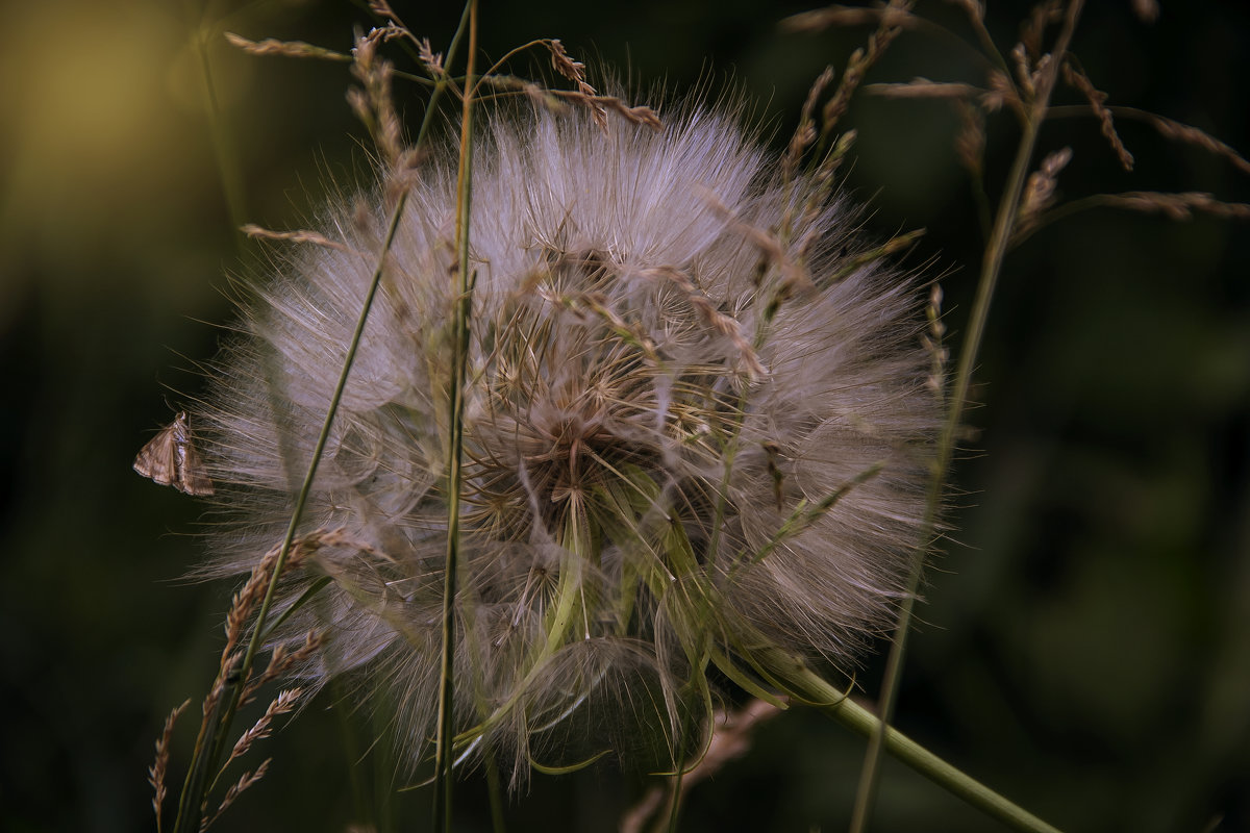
**Question:** Does the dandelion seed at (585, 437) measure less than 4 inches from side to side? Reply YES or NO.
**Answer:** YES

**Question:** What's the z-distance of the dandelion seed at (585, 437) from the camera in inches? Just the number.
**Answer:** 6.7

